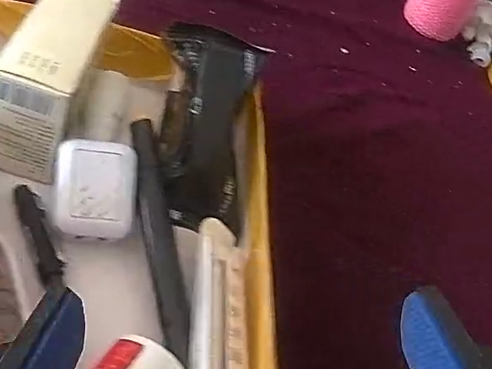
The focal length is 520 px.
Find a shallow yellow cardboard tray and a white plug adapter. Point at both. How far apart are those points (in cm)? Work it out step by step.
Shallow yellow cardboard tray: at (267, 350), depth ~ 20.5 cm
White plug adapter: at (94, 188), depth ~ 24.1 cm
Gap across the image ~ 10.4 cm
Depth gap = 24.1 - 20.5 = 3.6 cm
Distance = sqrt(gap across the image**2 + depth gap**2) = sqrt(10.4**2 + 3.6**2) = 11.0 cm
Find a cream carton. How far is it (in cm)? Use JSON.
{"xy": [45, 72], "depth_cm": 22.8}
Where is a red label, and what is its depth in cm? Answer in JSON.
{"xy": [110, 366], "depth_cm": 18.6}
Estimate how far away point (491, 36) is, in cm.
63.2
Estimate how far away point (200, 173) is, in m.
0.275
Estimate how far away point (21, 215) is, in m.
0.242
